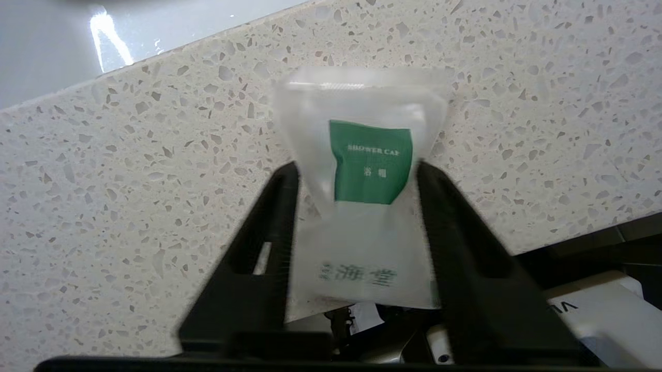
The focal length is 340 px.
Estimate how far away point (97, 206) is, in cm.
14.5
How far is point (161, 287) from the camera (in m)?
0.153
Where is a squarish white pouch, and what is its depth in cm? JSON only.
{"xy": [362, 115], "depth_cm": 11.4}
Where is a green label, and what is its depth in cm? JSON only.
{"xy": [371, 149], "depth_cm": 10.9}
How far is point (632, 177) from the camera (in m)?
0.142
